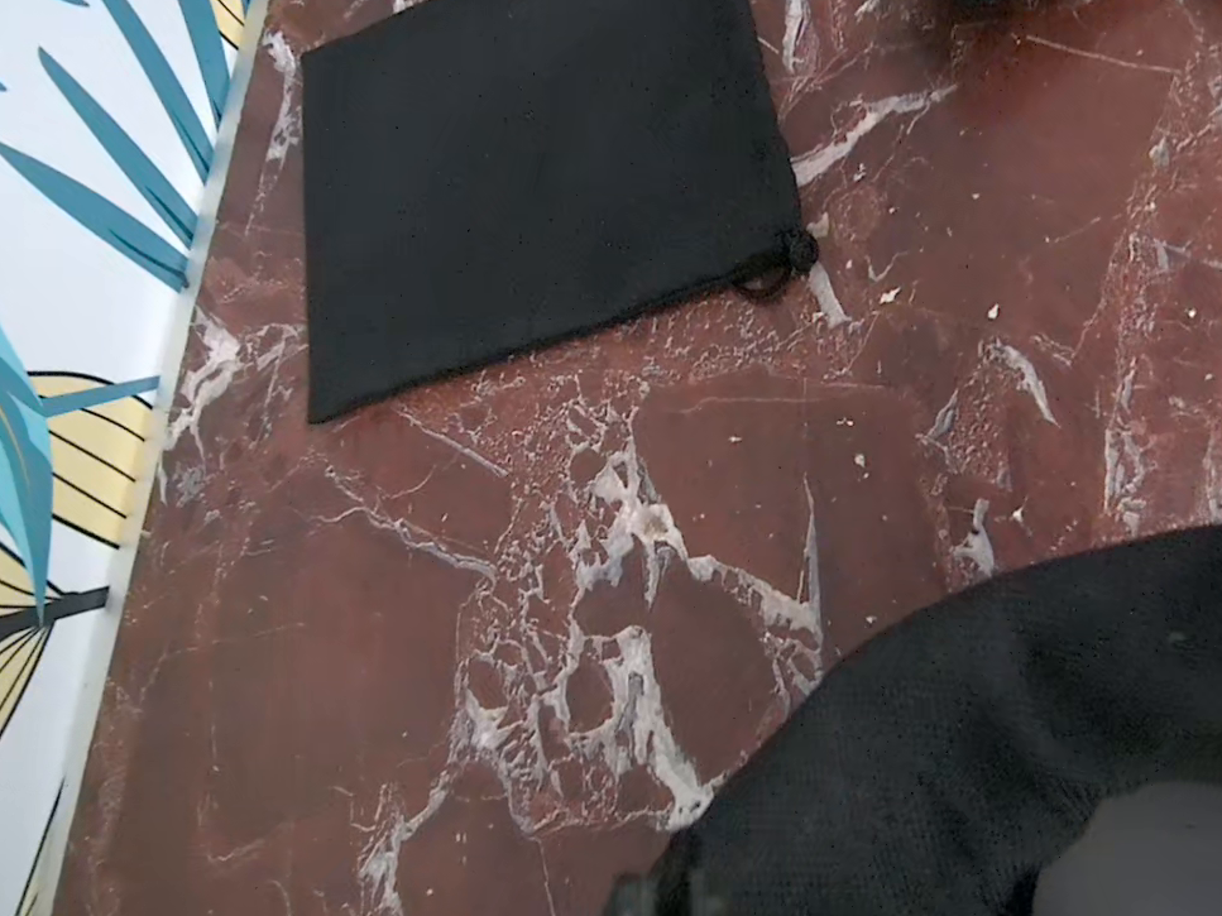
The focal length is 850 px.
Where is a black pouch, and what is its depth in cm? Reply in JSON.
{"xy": [547, 154], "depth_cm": 41.2}
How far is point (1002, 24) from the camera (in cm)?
36.7
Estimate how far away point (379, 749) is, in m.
0.357
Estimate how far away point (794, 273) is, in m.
0.359
